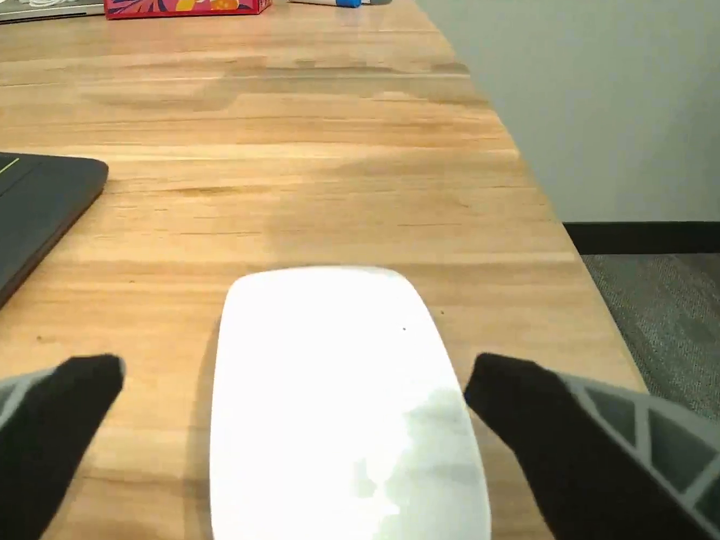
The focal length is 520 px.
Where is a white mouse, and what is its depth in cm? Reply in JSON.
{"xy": [346, 472], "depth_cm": 11.4}
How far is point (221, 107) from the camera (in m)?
0.355
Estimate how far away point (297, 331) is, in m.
0.151
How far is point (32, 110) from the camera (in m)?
0.370
